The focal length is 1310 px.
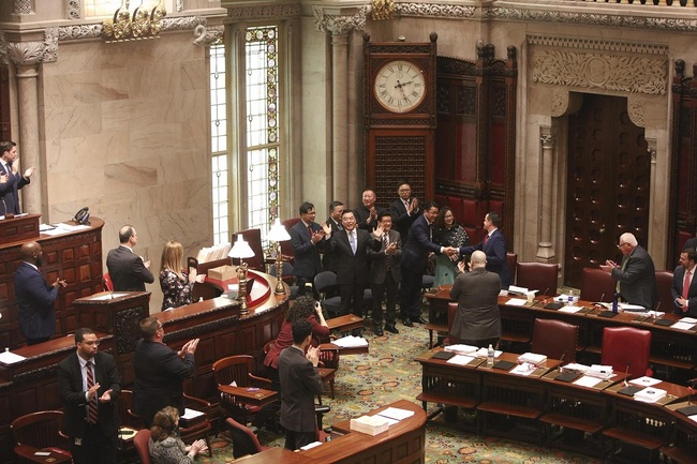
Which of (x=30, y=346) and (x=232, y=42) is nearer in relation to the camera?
(x=30, y=346)

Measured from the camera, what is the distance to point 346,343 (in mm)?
14320

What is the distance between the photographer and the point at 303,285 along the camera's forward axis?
655 inches

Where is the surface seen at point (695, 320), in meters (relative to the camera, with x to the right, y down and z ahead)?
(3.72, 0.95, 14.00)

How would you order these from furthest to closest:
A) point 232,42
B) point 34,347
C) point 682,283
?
point 232,42 > point 682,283 > point 34,347

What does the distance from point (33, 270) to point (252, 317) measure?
2.32 metres

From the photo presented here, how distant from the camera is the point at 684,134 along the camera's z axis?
16281 millimetres

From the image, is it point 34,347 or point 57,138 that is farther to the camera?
point 57,138

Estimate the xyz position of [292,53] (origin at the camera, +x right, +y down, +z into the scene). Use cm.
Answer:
(-81, -259, 1891)

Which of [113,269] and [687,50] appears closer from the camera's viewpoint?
[113,269]

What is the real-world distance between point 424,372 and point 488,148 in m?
5.97

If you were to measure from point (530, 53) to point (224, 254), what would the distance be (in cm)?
517

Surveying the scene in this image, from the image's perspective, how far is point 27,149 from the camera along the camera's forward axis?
14875 millimetres

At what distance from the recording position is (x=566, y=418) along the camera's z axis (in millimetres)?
12688

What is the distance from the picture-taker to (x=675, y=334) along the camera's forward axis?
13.8m

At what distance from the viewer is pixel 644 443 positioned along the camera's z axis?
39.4 feet

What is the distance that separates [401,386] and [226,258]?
2.79 m

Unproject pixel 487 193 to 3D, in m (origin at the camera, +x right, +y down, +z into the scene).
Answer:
(1.99, -0.55, 18.69)

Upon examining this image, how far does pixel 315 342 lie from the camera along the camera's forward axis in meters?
14.2

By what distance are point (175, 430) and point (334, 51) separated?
30.3 feet

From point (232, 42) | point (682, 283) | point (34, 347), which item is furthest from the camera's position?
point (232, 42)

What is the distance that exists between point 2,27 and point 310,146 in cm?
574

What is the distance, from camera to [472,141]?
1870cm
